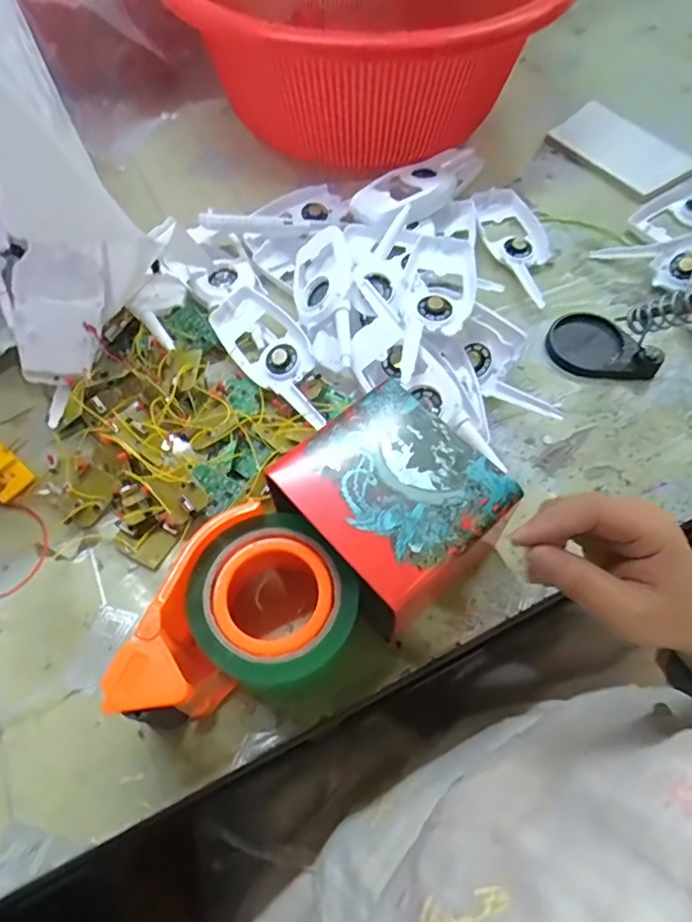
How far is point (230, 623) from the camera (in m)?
0.309
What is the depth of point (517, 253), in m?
0.542
